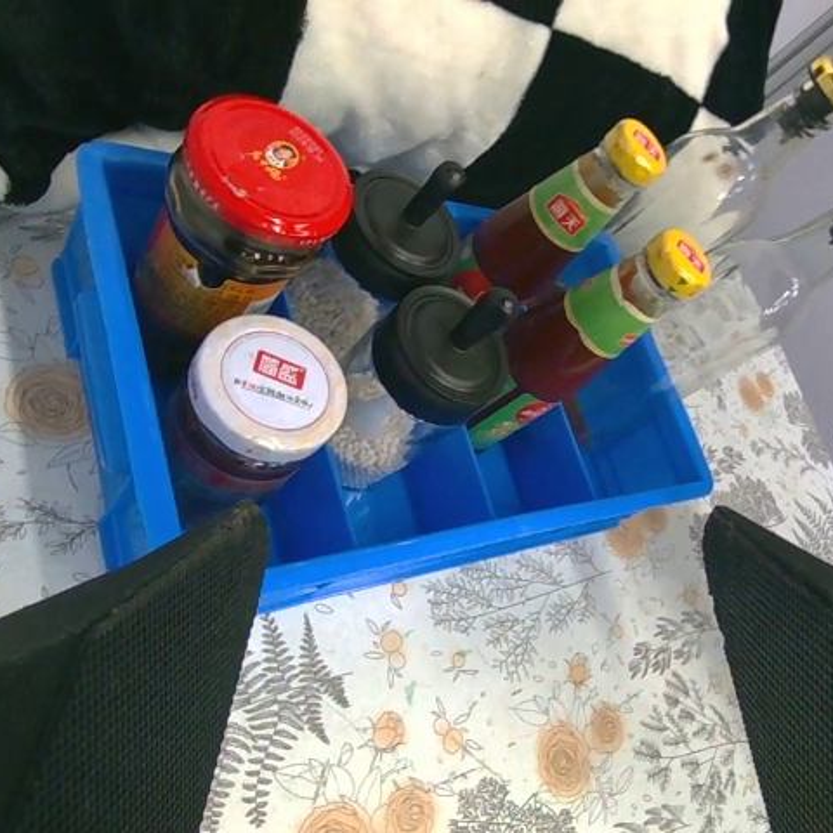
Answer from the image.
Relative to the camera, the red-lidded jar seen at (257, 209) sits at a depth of 27.0 cm.
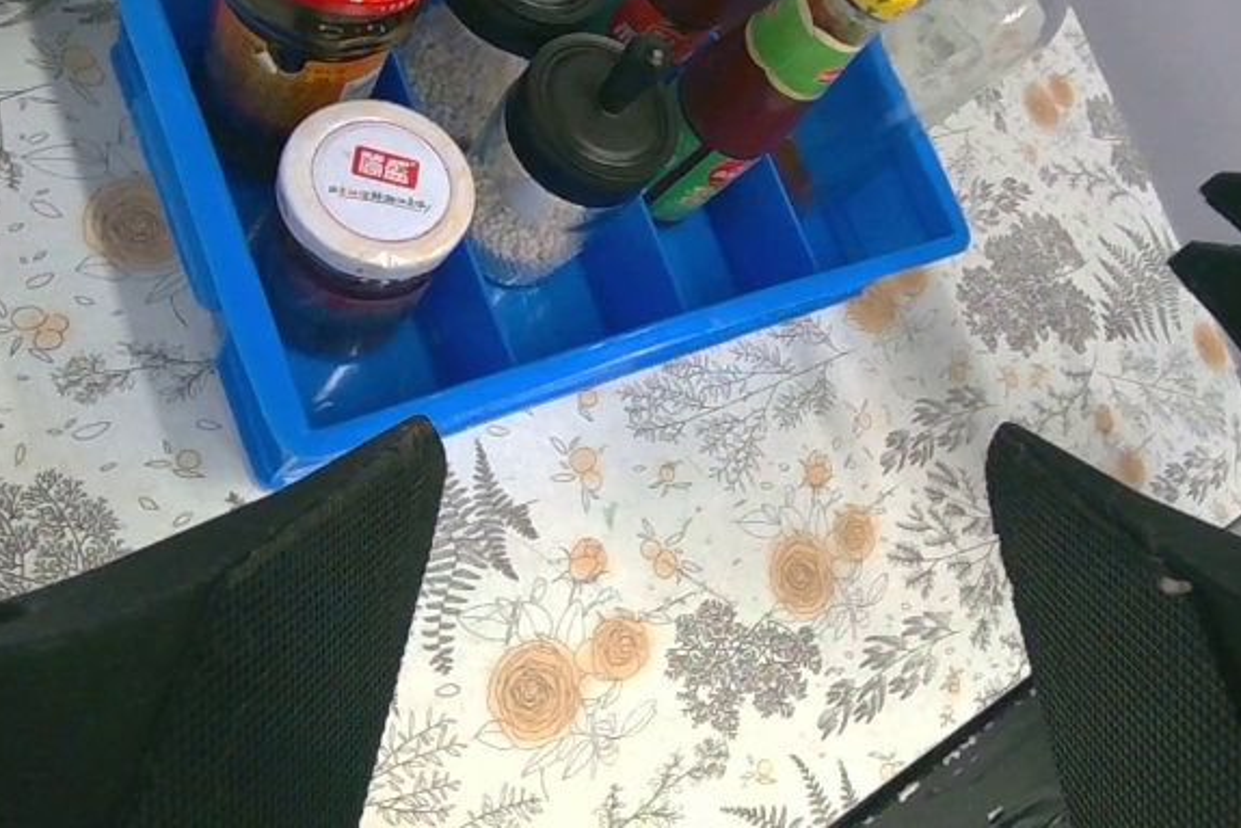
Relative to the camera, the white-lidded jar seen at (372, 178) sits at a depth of 30.0 cm.
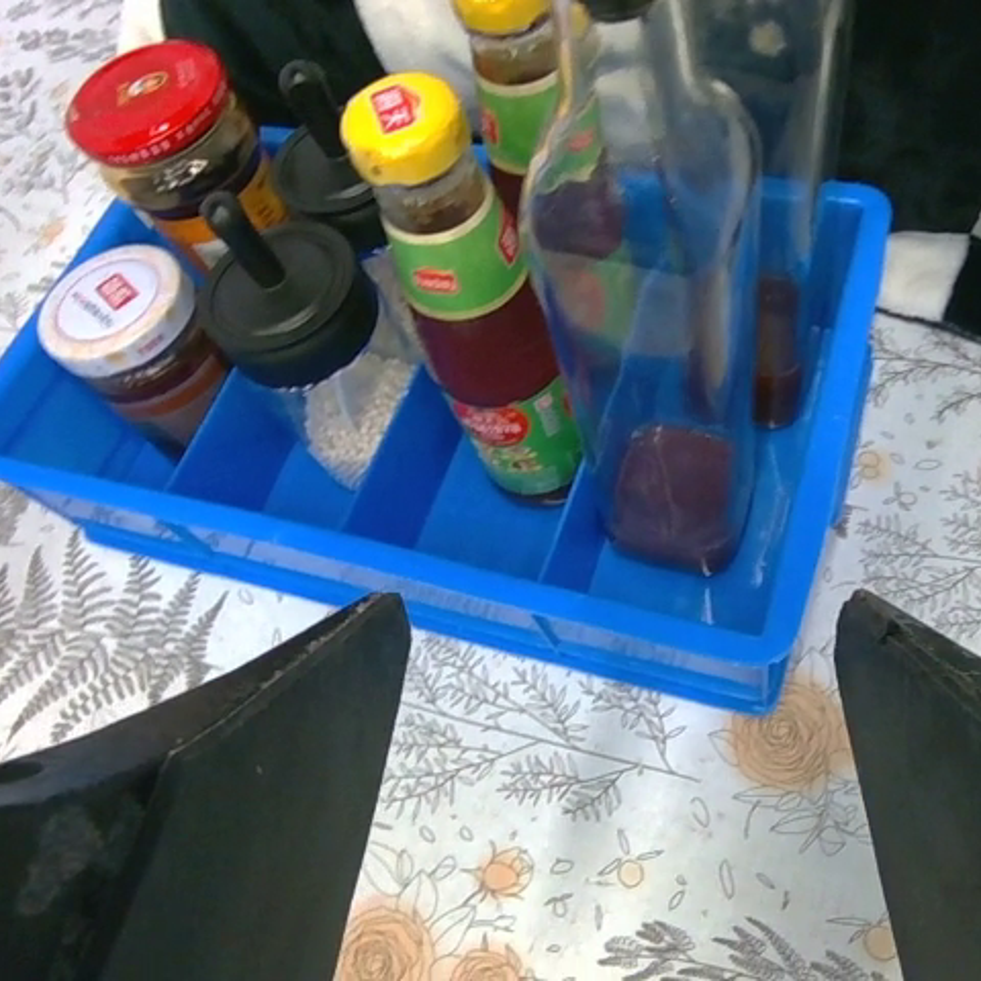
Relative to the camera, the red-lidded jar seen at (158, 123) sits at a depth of 33.5 cm.
